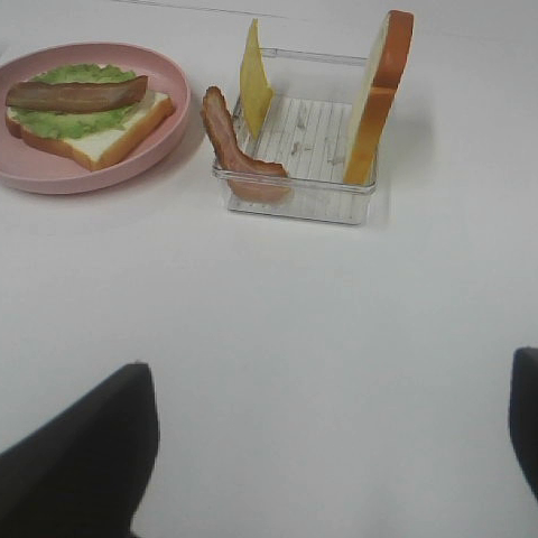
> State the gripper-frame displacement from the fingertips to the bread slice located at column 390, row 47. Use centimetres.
right by 6 cm / up by 6 cm / forward by 34 cm
